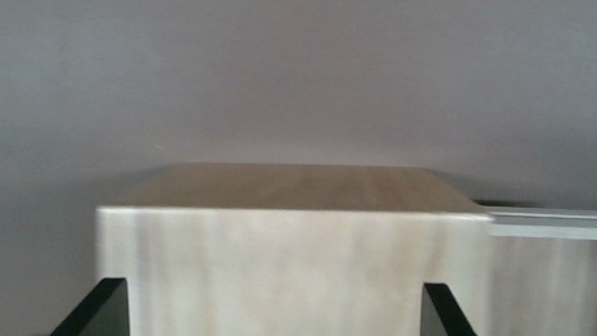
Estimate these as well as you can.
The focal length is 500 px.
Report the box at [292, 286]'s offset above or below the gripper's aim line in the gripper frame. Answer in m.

Down by 0.060 m

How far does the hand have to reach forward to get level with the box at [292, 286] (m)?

Around 0.160 m

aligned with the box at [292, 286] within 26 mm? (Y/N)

N

